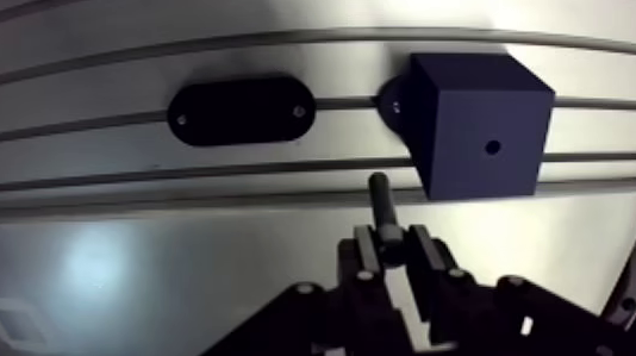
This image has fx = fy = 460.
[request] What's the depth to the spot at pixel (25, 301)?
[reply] The depth is 405 mm.
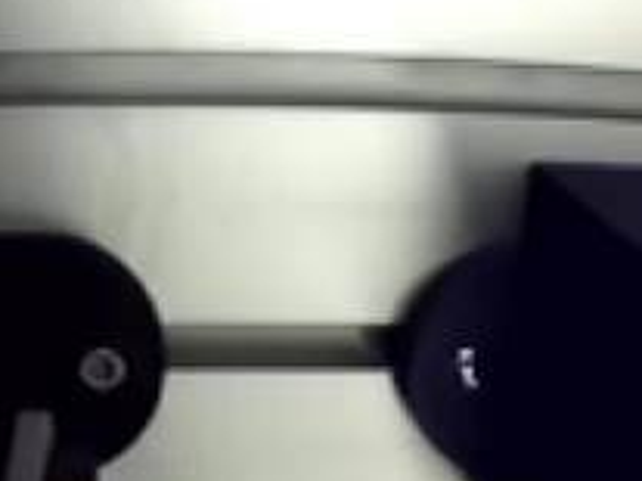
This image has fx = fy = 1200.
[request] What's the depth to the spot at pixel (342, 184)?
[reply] The depth is 213 mm.
